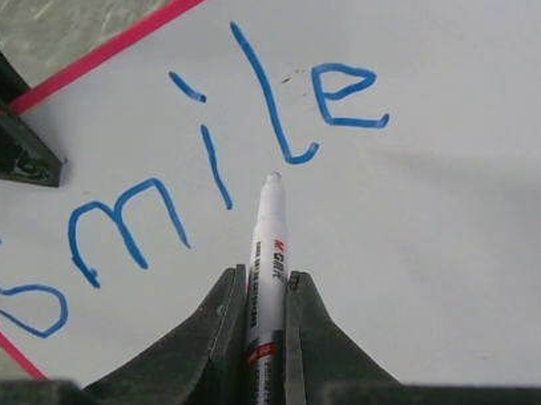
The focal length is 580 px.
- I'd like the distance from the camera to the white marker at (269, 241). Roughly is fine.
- Looks like 6 inches.
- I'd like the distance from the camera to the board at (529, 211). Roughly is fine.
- Looks like 10 inches.
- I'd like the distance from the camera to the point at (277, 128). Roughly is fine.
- Looks like 9 inches.
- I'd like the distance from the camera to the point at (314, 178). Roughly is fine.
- Looks like 10 inches.
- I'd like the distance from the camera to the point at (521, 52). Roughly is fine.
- Looks like 9 inches.
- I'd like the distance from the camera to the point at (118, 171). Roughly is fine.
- Looks like 10 inches.
